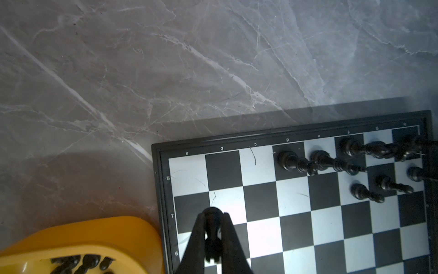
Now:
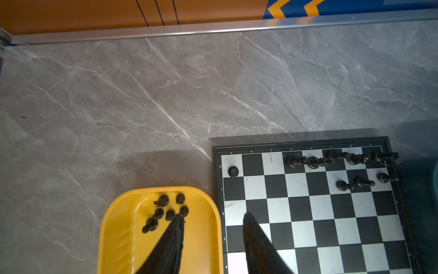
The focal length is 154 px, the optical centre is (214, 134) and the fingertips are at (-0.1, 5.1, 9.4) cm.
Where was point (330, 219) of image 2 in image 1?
[338, 241]
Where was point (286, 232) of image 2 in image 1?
[275, 266]
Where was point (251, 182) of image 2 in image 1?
[223, 199]
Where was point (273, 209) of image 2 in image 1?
[257, 236]
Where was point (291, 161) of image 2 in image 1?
[288, 161]
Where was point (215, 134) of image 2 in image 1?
[161, 119]
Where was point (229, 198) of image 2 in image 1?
[185, 229]
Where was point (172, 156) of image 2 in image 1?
[86, 163]
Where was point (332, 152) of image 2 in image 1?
[351, 142]
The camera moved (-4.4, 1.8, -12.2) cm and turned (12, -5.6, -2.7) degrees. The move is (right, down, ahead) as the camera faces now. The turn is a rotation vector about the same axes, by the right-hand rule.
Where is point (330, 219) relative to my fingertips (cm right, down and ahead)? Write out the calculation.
Same point in image 1: (338, 241)
Lens distortion: small
With the camera's turn undone = (338, 241) rotated by (-12, 5.6, 2.7) degrees = (389, 323)
Parallax in y = 323 - 219 = 104 px
Pixels from centre = 323 - 134 = 189 px
Depth = (focal length * move down - pixels from centre * move ahead) / parallax = (154 * 1.8 - 189 * (-12.2)) / 104 = (277.2 - (-2305.8)) / 104 = 2583 / 104 = 24.8 cm
Right of the camera ~ 18.8 cm
Down from the camera ~ 12.8 cm
From the fingertips = (right, down, depth) - fingertips = (18.8, 12.8, 24.8) - (-0.1, 5.1, 9.4) = (18.9, 7.7, 15.4) cm
Would closing now pinch that exact spot? no
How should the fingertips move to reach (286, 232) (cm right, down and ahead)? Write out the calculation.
Same point in image 1: (275, 266)
Lens distortion: small
With the camera's turn undone = (275, 266) rotated by (-12, 5.6, 2.7) degrees = (303, 350)
Parallax in y = 350 - 232 = 118 px
Pixels from centre = 350 - 134 = 216 px
Depth = (focal length * move down - pixels from centre * move ahead) / parallax = (154 * 1.8 - 216 * (-12.2)) / 118 = (277.2 - (-2635.2)) / 118 = 2912.4 / 118 = 24.7 cm
Right of the camera ~ 11.7 cm
Down from the camera ~ 14.7 cm
From the fingertips = (right, down, depth) - fingertips = (11.7, 14.7, 24.7) - (-0.1, 5.1, 9.4) = (11.8, 9.6, 15.3) cm
Would closing now pinch that exact spot? no
